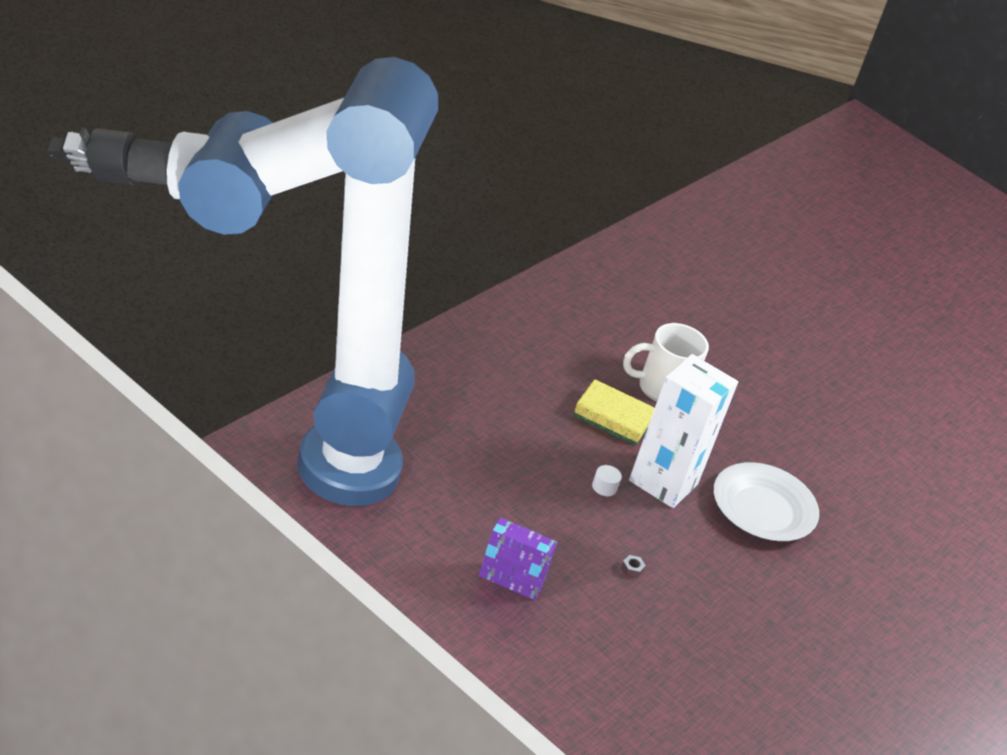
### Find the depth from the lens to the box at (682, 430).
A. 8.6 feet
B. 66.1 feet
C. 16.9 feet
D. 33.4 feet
A.

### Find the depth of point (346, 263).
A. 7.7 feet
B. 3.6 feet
A.

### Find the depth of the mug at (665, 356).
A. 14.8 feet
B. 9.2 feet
B.

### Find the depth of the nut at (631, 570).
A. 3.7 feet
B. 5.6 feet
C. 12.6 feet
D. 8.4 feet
D.

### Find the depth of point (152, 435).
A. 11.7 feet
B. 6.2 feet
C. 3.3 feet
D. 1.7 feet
B.

